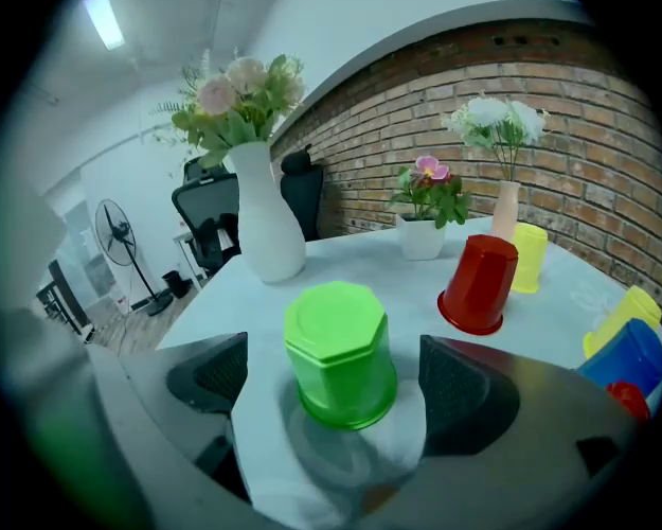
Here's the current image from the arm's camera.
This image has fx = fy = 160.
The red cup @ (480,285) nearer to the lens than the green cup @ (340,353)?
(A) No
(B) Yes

(A)

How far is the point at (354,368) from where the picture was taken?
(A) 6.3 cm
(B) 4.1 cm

(A)

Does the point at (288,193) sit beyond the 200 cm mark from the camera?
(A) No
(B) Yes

(A)

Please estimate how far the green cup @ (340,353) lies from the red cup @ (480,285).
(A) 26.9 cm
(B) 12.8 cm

(B)

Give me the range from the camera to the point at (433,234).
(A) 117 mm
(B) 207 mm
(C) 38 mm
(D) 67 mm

(B)

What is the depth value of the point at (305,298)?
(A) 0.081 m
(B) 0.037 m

(A)

